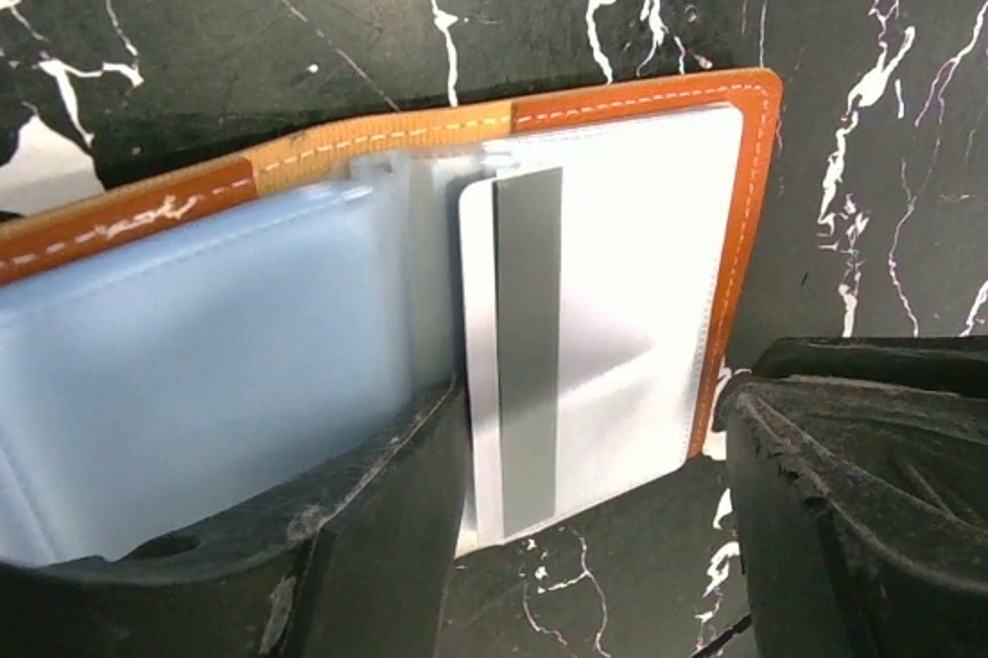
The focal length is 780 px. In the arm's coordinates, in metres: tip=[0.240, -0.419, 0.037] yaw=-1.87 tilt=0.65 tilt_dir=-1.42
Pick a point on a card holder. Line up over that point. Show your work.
Card holder: at (130, 388)
Where the gripper would land: (568, 375)
Gap right in the image ≈ -0.070 m
Gap up in the image ≈ 0.032 m
Image right, in the arm's axes = (cos(yaw), sin(yaw)) = (cos(-1.87), sin(-1.87)) = (-0.295, -0.956)
Image up, in the arm's axes = (-sin(yaw), cos(yaw)) = (0.956, -0.295)
Move = gap right × image right + gap up × image up = -0.070 × (-0.295, -0.956) + 0.032 × (0.956, -0.295) = (0.051, 0.057) m
Target = tip + move = (0.240, -0.419) + (0.051, 0.057) = (0.291, -0.362) m
Distance to move = √(0.051² + 0.057²) = 0.076 m
Lined up to begin with (within 0.02 m)? 0.076 ≥ 0.02, so no
